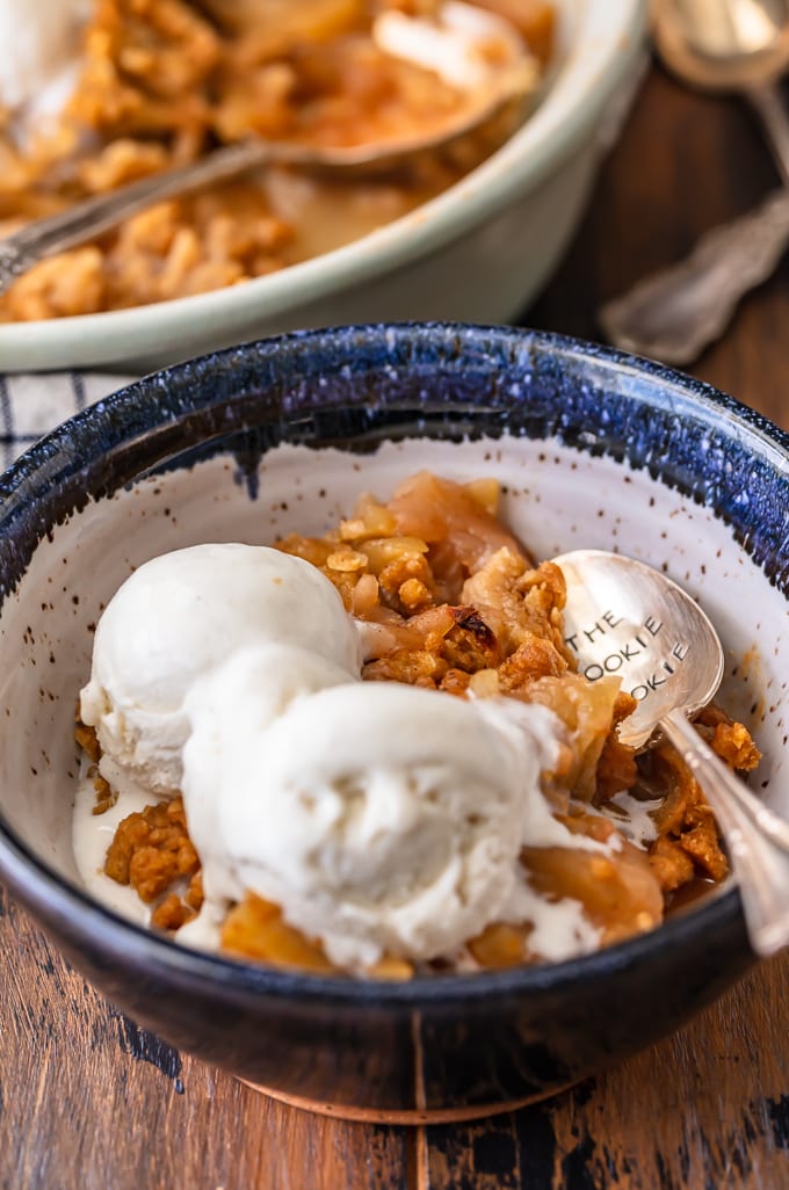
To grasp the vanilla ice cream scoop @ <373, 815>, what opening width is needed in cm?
5.6
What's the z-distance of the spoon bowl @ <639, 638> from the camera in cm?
38.0
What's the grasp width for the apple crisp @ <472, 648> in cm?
12.0
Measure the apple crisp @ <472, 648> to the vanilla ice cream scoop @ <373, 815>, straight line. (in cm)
6.2
